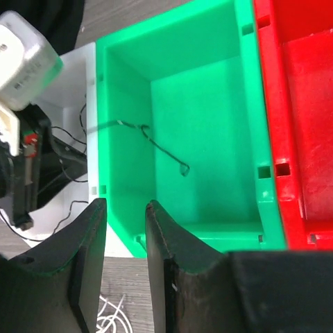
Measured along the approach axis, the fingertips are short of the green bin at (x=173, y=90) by 16.1 centimetres.
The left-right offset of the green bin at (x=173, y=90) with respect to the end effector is 4.5 centimetres right.
